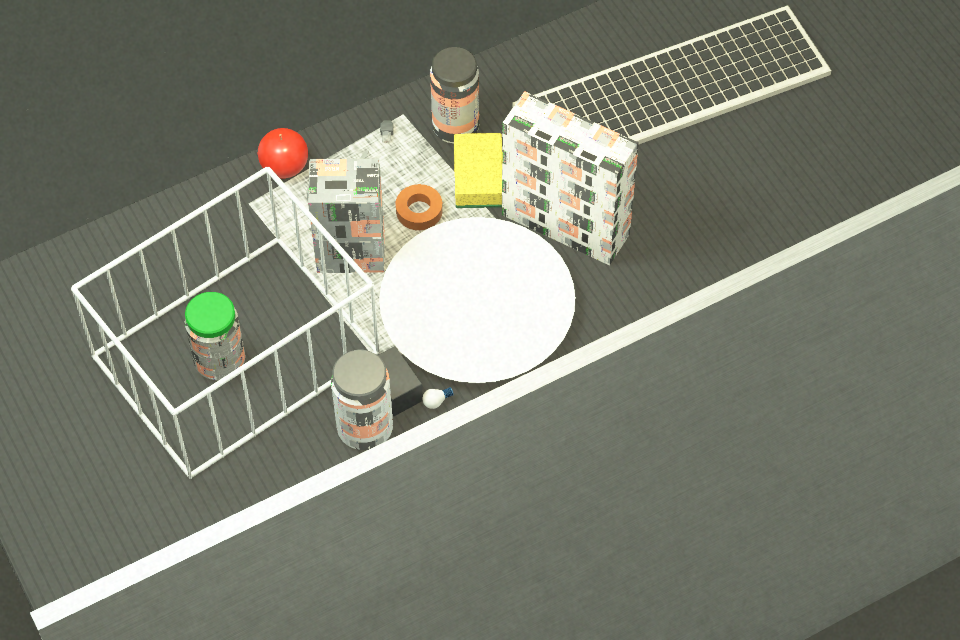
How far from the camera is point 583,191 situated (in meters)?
2.761

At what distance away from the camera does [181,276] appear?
2797 millimetres

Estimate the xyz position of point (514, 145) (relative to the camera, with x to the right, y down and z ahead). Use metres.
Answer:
(0.044, -0.224, 2.762)

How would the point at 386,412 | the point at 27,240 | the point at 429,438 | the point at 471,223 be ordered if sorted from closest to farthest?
the point at 429,438
the point at 386,412
the point at 471,223
the point at 27,240

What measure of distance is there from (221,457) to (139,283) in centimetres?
29.4

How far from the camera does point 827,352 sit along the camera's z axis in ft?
7.927

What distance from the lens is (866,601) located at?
3.240 metres

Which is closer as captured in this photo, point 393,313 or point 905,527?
point 393,313

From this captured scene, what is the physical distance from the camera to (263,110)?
12.340 ft

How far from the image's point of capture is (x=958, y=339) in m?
2.589

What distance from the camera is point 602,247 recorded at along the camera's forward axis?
2842 mm

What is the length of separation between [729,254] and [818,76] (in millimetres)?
327

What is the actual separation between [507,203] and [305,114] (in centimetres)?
96.2

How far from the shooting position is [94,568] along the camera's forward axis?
263.9cm

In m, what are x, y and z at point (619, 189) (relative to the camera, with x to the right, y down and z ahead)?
(0.178, -0.166, 2.734)

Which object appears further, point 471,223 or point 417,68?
point 417,68

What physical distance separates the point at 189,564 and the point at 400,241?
934 millimetres
